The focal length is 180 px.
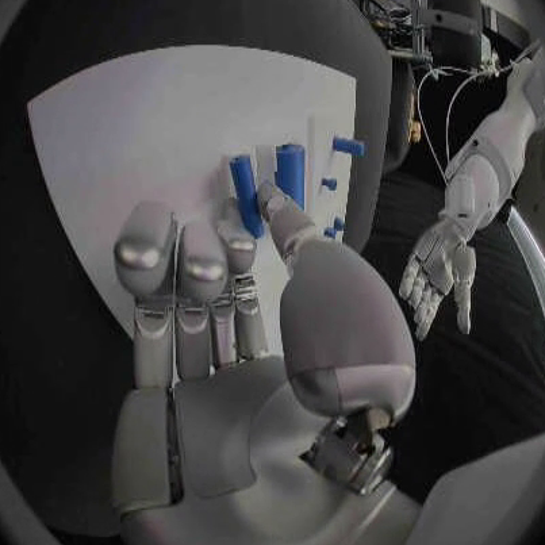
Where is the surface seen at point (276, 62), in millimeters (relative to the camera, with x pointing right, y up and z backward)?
(5, 143, -114)

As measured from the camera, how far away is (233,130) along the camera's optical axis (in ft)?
0.377

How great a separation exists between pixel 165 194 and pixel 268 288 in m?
0.148

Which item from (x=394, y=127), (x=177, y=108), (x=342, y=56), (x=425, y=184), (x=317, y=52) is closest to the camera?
(x=177, y=108)

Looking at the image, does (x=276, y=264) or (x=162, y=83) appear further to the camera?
(x=276, y=264)

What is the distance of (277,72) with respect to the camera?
0.393 ft

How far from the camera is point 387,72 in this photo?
0.351 metres

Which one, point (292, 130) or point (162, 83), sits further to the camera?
point (292, 130)

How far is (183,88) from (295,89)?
0.373ft

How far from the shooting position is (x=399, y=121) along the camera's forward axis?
2.992 feet

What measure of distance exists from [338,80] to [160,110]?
240 mm

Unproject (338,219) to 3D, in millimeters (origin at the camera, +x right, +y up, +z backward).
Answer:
(119, 74, -306)

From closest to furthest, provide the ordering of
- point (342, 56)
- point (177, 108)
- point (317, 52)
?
point (177, 108)
point (317, 52)
point (342, 56)

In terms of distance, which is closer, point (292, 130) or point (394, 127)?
point (292, 130)

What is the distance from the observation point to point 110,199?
0.073 metres

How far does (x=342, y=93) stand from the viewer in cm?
20.6

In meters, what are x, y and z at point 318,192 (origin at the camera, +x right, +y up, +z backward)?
(0.063, 0.087, -0.234)

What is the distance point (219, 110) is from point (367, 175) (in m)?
0.461

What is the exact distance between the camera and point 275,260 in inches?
8.35

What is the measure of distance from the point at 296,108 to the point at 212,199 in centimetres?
11.5

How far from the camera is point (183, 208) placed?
0.111 meters

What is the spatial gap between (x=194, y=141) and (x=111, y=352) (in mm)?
138

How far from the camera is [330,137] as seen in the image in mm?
215
